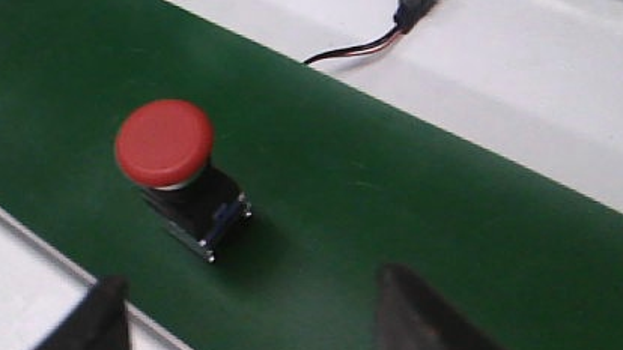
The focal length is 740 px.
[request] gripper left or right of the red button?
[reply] Right.
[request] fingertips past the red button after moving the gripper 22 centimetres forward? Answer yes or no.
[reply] Yes.
